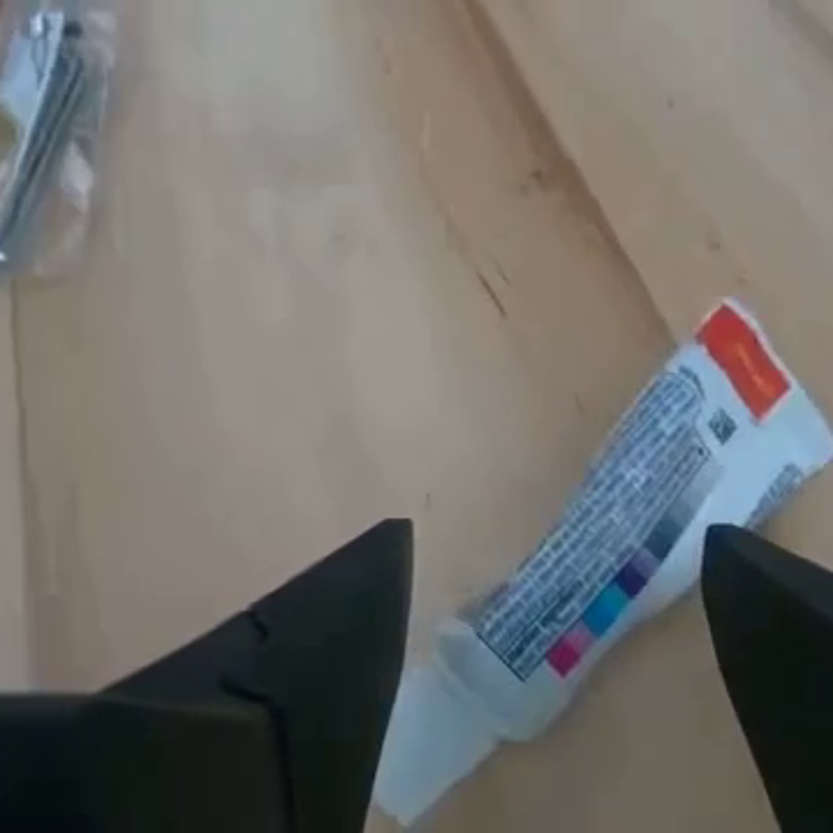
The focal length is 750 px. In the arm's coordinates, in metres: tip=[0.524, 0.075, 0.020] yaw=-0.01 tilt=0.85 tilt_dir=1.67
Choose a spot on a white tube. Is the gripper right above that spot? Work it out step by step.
White tube: at (630, 537)
Where the gripper would land: (577, 561)
Offset right in the image ≈ 0.009 m
Offset up in the image ≈ 0.005 m
Image right, in the arm's axes = (cos(yaw), sin(yaw)) = (cos(-0.01), sin(-0.01)) = (1.000, -0.010)
Image up, in the arm's axes = (-sin(yaw), cos(yaw)) = (0.010, 1.000)
Move = offset right × image right + offset up × image up = 0.009 × (1.000, -0.010) + 0.005 × (0.010, 1.000) = (0.009, 0.005) m
Target = tip + move = (0.524, 0.075) + (0.009, 0.005) = (0.533, 0.080) m
Distance to move = √(0.009² + 0.005²) = 0.010 m
Lined up (within 0.02 m)? 0.010 < 0.02, so yes
